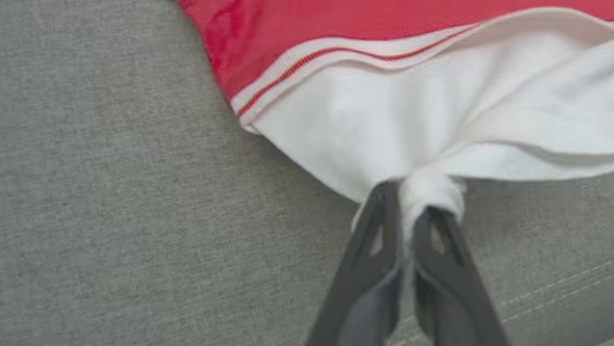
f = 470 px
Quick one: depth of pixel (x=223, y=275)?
17.4 cm

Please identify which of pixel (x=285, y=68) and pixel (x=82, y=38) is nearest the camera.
pixel (x=285, y=68)

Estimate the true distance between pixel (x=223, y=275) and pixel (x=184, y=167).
4.2 cm

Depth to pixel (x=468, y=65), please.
15.5 cm

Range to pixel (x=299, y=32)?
18.4 cm

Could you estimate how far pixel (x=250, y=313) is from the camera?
17.2 cm

